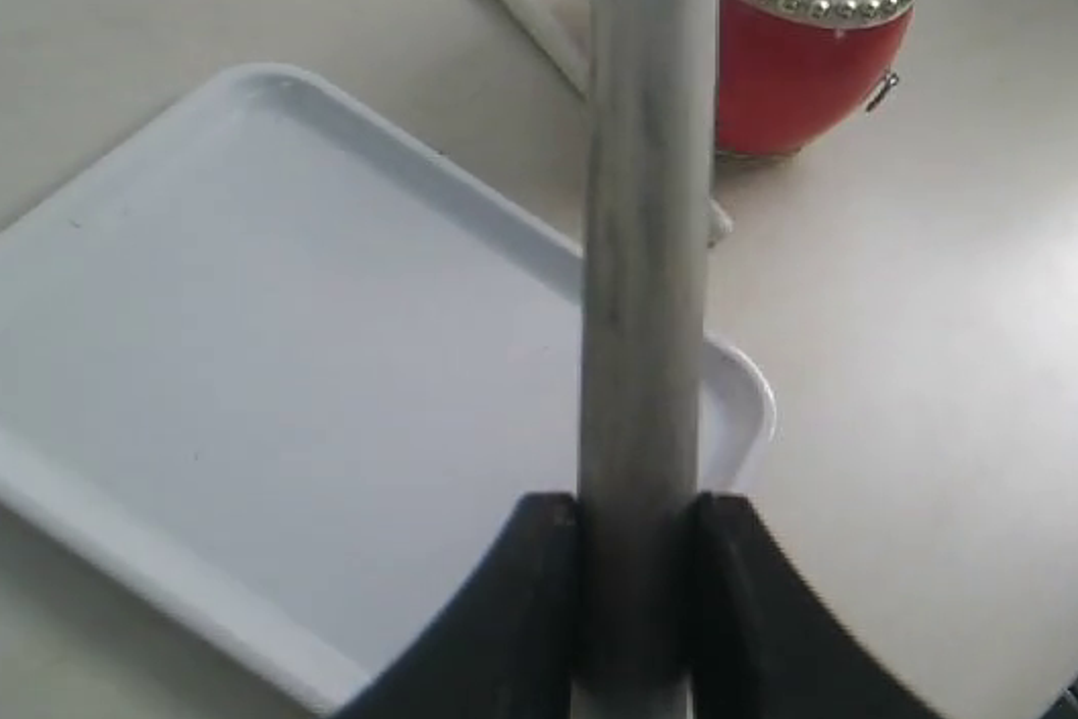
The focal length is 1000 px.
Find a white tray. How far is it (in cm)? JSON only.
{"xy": [282, 347], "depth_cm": 35.7}
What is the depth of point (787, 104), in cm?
42.8
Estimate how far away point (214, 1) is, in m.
0.431
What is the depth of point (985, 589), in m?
0.394
